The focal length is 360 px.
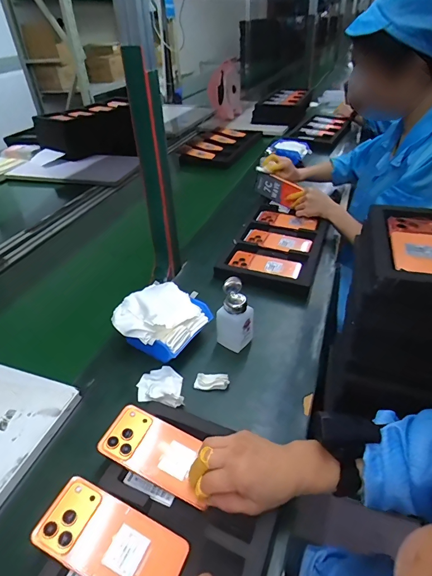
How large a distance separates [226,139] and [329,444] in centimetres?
161.0

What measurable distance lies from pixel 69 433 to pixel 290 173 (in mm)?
931

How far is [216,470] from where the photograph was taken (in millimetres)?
421

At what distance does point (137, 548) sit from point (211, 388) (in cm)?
24.7

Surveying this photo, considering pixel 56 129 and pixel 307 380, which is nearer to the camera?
pixel 307 380

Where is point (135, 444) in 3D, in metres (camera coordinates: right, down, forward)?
(-0.109, 0.210, 0.484)

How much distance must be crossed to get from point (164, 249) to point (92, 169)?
0.84 meters

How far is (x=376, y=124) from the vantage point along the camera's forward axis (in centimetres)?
165.7

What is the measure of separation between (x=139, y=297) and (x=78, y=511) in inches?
13.32

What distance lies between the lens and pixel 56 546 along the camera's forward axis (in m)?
0.39

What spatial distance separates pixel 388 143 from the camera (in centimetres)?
97.6

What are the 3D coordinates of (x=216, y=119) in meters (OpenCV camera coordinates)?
(0.001, -0.894, 1.909)

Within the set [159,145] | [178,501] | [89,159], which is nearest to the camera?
[178,501]

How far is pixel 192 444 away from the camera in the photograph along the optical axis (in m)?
0.50

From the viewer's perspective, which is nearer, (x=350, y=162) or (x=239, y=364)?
(x=239, y=364)

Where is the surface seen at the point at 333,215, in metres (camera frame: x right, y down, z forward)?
(0.326, -0.202, 0.998)

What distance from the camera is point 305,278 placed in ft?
2.61

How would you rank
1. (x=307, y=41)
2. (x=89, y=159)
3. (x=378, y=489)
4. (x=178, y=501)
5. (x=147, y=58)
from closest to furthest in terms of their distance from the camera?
(x=378, y=489), (x=178, y=501), (x=147, y=58), (x=89, y=159), (x=307, y=41)

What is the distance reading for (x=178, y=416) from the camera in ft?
1.73

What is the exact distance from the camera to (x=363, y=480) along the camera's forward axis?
1.335 ft

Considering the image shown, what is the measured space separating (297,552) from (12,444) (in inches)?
30.07

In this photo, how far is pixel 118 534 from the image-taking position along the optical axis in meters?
0.41

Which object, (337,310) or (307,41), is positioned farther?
(307,41)
